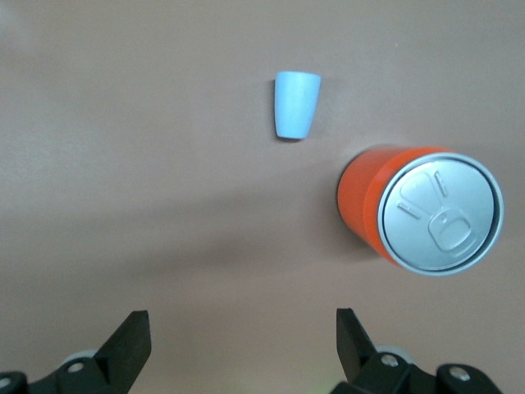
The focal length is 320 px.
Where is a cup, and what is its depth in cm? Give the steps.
Position in the image: (296, 104)
Edges: (290, 140), (298, 72)
Apparent size = sqrt((298 - 290)^2 + (140 - 72)^2) = 68 px
Real size: about 11.6 cm
Distance = focal length * real size / apparent size = 320 * 11.6 / 68 = 54.6 cm
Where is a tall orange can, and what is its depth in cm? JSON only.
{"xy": [418, 209], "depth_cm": 41.1}
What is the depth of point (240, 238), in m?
0.628
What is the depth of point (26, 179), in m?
0.614
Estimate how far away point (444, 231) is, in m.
0.414
